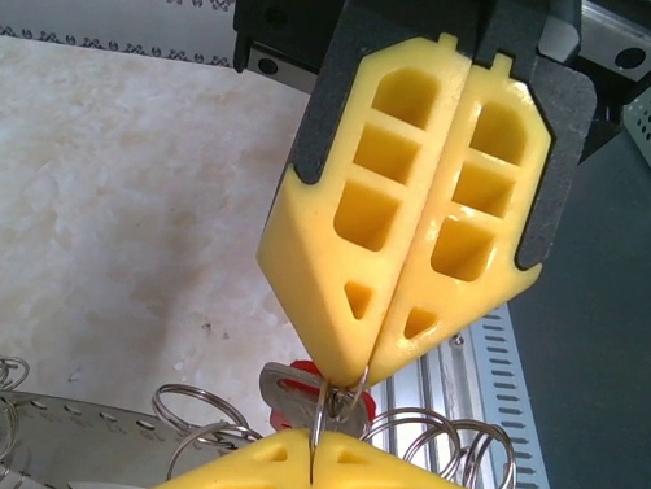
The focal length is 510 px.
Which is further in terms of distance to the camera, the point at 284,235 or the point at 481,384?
the point at 481,384

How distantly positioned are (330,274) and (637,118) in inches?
27.84

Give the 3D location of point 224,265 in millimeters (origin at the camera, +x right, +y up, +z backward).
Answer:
(-88, -18, -444)

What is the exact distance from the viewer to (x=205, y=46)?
70.7cm

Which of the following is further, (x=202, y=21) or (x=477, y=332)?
(x=202, y=21)

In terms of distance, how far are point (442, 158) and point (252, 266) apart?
0.365m

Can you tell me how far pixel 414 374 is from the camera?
401mm

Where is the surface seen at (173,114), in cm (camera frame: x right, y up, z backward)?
(-17.1, 14.5, -57.4)

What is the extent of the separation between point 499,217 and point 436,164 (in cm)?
1.6

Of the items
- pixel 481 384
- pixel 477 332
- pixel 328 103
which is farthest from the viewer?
pixel 477 332

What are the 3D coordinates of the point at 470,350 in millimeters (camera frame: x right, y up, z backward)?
(120, -88, -423)

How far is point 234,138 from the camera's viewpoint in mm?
562

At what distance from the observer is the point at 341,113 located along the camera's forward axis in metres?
0.092

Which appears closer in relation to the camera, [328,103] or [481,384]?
[328,103]

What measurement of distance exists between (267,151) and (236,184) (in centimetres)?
6.4

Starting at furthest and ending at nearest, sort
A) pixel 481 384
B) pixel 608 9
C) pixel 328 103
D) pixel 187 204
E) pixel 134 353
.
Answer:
1. pixel 187 204
2. pixel 481 384
3. pixel 134 353
4. pixel 608 9
5. pixel 328 103

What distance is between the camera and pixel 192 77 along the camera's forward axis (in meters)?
0.629

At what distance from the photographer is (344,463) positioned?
0.078 m

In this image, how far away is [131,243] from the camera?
44.4cm

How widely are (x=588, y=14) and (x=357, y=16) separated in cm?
5.6

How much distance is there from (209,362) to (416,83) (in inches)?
12.78

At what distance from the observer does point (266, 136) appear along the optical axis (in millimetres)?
573

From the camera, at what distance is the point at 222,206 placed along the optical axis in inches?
19.33
